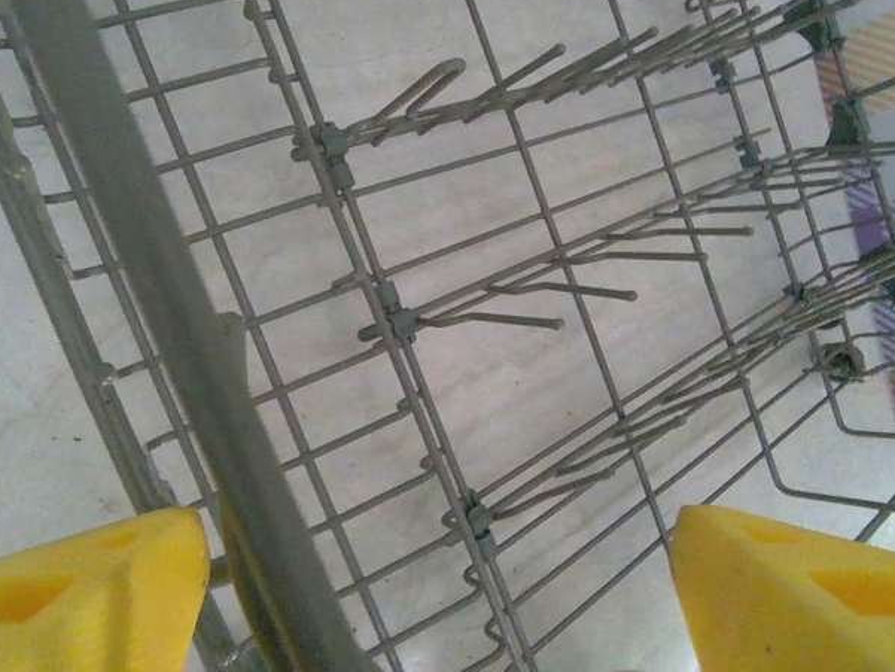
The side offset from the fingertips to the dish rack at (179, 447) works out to 4.3 in left.
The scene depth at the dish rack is 9.9 in.
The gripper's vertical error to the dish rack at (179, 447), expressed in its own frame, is 3.5 in down.
